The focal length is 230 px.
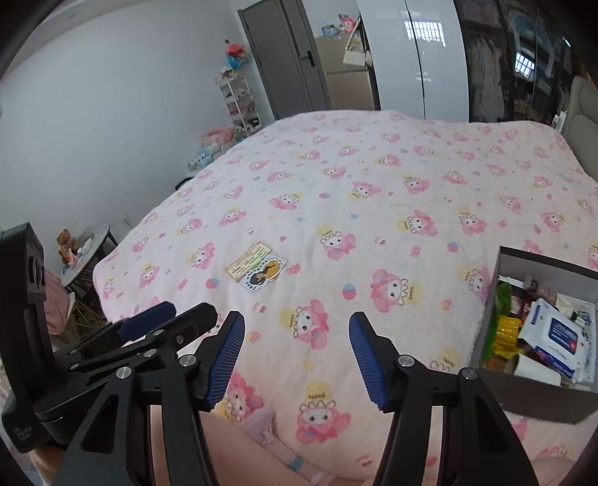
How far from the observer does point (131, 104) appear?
132.3 cm

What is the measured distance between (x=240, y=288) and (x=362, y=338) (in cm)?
36.3

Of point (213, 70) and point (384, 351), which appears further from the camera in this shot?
point (213, 70)

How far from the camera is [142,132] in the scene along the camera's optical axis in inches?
60.59

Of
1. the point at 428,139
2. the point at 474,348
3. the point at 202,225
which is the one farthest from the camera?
the point at 428,139

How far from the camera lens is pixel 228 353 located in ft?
0.300

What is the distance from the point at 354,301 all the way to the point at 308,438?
23.0cm

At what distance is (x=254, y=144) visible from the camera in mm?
987

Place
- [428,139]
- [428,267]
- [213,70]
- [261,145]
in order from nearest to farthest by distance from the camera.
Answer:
1. [428,267]
2. [428,139]
3. [261,145]
4. [213,70]

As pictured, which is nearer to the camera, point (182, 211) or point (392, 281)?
point (392, 281)

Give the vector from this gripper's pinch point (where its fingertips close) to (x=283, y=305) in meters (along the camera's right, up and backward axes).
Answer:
(-0.023, -0.050, -0.263)

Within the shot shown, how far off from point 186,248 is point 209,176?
1.458 ft

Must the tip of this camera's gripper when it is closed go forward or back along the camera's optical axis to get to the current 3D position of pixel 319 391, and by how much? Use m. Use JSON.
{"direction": "forward", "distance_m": 0.154}

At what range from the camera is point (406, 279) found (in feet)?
1.209

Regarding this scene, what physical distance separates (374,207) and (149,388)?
53.4 centimetres

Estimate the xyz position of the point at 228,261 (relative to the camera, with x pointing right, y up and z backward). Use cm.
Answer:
(-14.5, -1.2, -48.4)

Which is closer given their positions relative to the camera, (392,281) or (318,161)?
(392,281)

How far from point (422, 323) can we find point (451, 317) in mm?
54

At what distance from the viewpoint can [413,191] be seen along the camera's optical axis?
52.1 centimetres

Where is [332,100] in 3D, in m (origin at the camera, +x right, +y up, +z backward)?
(0.337, 1.433, -1.755)

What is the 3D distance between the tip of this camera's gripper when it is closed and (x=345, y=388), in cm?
22.0

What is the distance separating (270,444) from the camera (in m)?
0.243

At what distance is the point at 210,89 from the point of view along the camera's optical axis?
186.2 cm

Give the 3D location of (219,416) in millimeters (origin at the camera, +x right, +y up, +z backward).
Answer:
(-114, -238, -268)

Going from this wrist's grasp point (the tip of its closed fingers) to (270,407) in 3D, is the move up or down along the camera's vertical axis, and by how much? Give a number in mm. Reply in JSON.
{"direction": "down", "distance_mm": 180}

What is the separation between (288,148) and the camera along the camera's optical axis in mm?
853

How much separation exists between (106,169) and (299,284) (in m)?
2.084
